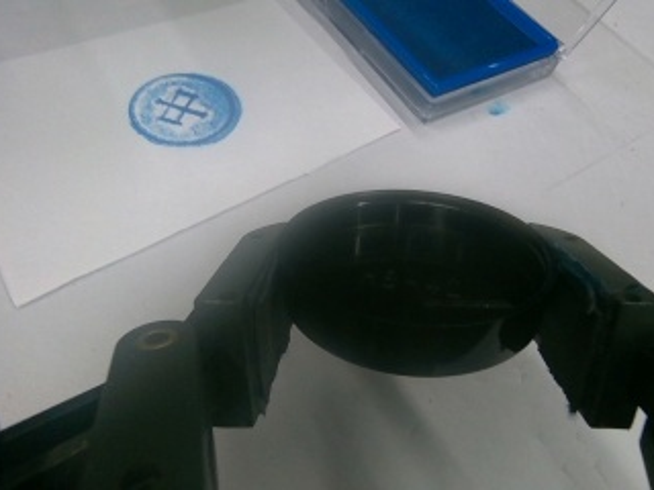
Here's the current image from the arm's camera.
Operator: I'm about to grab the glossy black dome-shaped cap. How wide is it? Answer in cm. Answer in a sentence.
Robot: To grasp the glossy black dome-shaped cap, the gripper must open about 4.9 cm.
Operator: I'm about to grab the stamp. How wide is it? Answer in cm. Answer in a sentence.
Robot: To grasp the stamp, the gripper must open about 4.1 cm.
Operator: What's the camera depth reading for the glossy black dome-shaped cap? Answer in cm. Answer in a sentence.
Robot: Measured from the camera, the glossy black dome-shaped cap is 9.0 cm away.
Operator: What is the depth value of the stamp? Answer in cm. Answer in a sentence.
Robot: The camera is separated from the stamp by 17.5 cm.
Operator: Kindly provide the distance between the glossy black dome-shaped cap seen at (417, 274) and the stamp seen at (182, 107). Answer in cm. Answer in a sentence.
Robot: The segment joining the glossy black dome-shaped cap seen at (417, 274) and the stamp seen at (182, 107) has a length of 13.4 cm.
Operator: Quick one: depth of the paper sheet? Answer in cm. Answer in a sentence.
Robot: The scene depth at the paper sheet is 15.0 cm.
